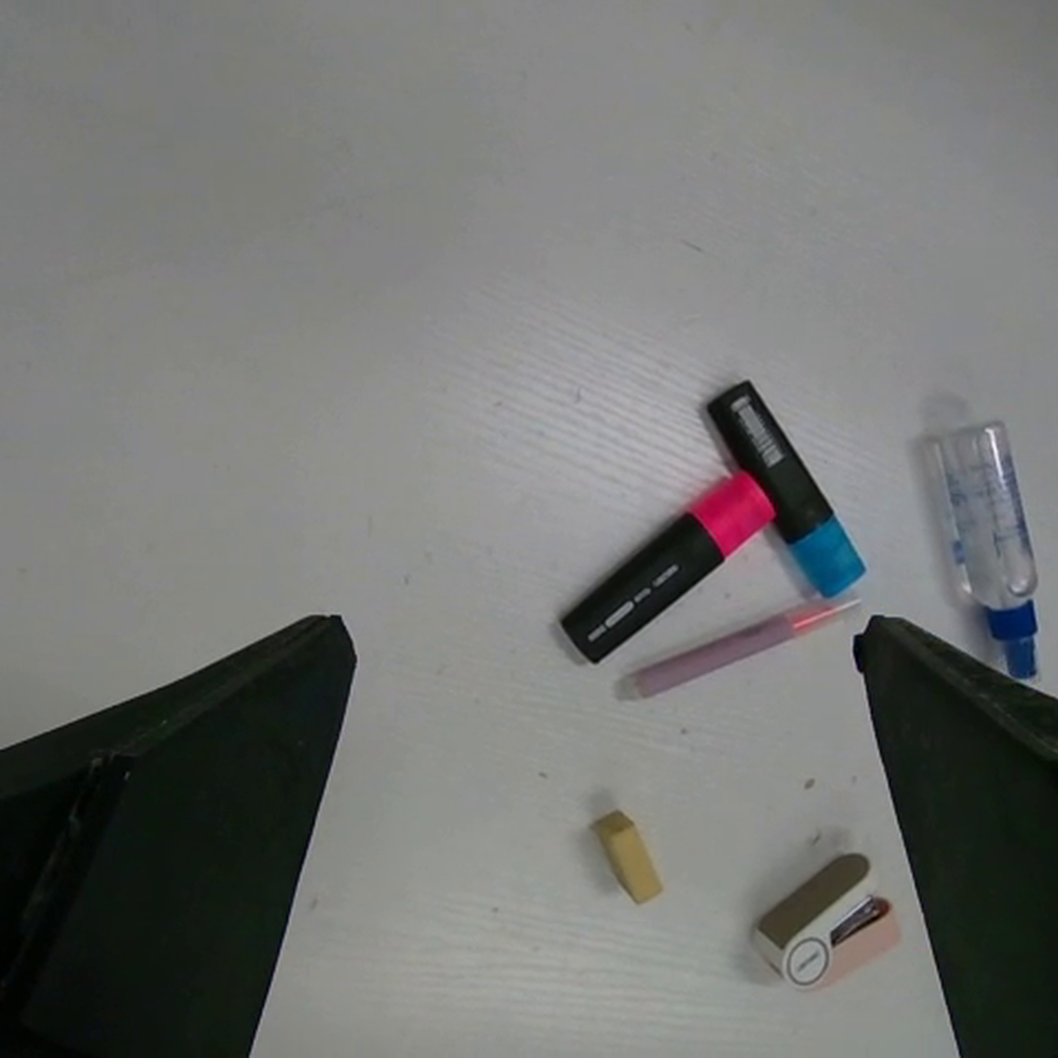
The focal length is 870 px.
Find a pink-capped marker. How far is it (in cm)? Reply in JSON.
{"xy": [666, 578], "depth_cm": 36.5}
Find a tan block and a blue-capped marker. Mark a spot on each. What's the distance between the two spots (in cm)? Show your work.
Tan block: pixel (627, 856), depth ≈ 35.2 cm
Blue-capped marker: pixel (785, 488), depth ≈ 38.4 cm
Difference in the image plane ≈ 16.8 cm
Depth difference = 38.4 − 35.2 = 3.2 cm
Straight-line distance = √(difference in the image plane² + depth difference²) = √(16.8² + 3.2²) = 17.1 cm
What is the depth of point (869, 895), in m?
0.39
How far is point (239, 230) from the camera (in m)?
0.32
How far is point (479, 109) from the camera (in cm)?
35.3
